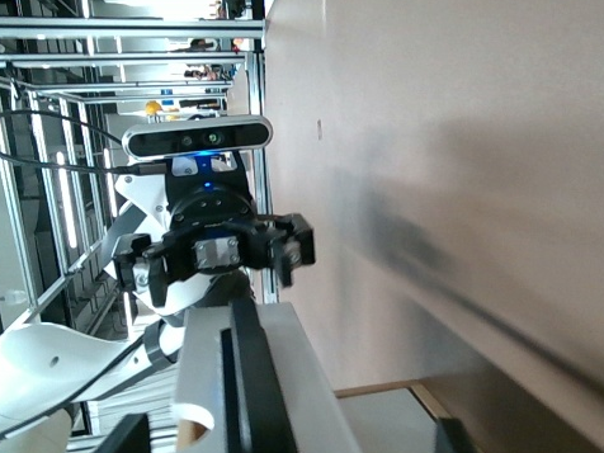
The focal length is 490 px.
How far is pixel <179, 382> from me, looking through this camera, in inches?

Close to 8.6 inches.

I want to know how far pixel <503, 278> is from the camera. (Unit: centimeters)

27.6 centimeters from the camera.

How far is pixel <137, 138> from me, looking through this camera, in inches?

Close to 14.4 inches.

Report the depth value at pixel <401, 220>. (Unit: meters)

Estimated at 0.442 meters.

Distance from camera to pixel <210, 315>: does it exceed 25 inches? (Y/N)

N

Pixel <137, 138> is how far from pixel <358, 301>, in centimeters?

Just about 34.2 centimeters.

